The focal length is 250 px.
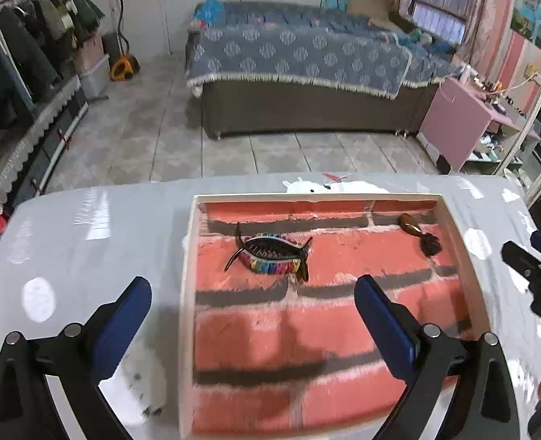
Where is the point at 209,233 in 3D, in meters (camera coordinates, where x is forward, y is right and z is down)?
(0.271, -0.068, 0.015)

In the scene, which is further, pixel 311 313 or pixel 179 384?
pixel 311 313

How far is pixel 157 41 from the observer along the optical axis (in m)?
2.265

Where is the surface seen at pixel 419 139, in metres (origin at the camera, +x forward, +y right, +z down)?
(1.729, 1.256, -0.651)

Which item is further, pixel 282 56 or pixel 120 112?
pixel 120 112

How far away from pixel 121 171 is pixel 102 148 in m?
0.368

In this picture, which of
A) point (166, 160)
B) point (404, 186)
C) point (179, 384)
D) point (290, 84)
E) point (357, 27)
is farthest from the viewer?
point (357, 27)

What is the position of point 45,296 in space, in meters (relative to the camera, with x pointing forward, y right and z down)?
(0.190, -0.260, 0.095)

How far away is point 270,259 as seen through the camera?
0.237m

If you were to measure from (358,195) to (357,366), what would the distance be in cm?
19.1

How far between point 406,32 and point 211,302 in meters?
3.435

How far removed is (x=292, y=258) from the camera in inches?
9.33

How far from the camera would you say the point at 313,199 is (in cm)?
28.0

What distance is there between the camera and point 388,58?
114.8 cm

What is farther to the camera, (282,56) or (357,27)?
(357,27)

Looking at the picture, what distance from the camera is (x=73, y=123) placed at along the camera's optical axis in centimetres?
149.8

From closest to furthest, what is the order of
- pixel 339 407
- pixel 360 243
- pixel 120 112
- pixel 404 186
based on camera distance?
pixel 339 407 < pixel 360 243 < pixel 404 186 < pixel 120 112

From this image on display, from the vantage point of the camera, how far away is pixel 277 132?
5.299 feet

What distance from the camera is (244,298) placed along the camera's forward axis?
0.234 metres

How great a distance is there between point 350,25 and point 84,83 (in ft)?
9.641

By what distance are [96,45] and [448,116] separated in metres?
3.266

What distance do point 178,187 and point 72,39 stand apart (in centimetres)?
197.8

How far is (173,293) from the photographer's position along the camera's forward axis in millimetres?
227
